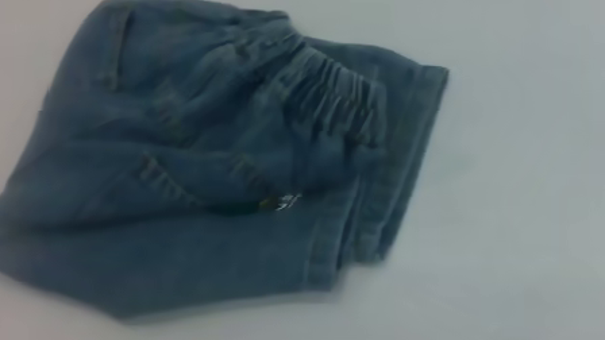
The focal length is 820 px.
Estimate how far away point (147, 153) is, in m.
0.509
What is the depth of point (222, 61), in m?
0.540
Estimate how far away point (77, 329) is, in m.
0.499
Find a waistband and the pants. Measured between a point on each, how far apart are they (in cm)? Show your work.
Waistband: pixel (328, 95), depth ≈ 52.7 cm
Pants: pixel (207, 162), depth ≈ 50.2 cm
Difference in the image plane ≈ 8.5 cm
Depth difference = 52.7 − 50.2 = 2.5 cm
Distance = √(difference in the image plane² + depth difference²) = √(8.5² + 2.5²) = 8.9 cm
